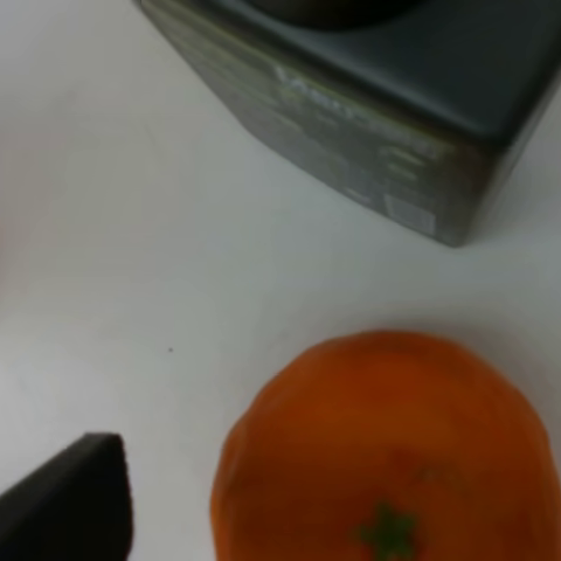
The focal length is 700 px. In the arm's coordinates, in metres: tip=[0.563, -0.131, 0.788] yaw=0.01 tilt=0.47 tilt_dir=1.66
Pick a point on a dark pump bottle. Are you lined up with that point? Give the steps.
Dark pump bottle: pixel (406, 102)
Spot straight below the gripper: (391, 451)
Error right in the image ≈ 0.002 m
Error up in the image ≈ 0.050 m
Image right, in the arm's axes = (cos(yaw), sin(yaw)) = (cos(0.01), sin(0.01)) = (1.000, 0.010)
Image up, in the arm's axes = (-sin(yaw), cos(yaw)) = (-0.010, 1.000)
Move = error right · image right + error up · image up = 0.002 · (1.000, 0.010) + 0.050 · (-0.010, 1.000) = (0.002, 0.050) m
Target = tip + move = (0.563, -0.131) + (0.002, 0.050) = (0.565, -0.081) m
Distance to move = √(0.002² + 0.050²) = 0.050 m
Lined up (within 0.02 m)? 0.050 ≥ 0.02, so no
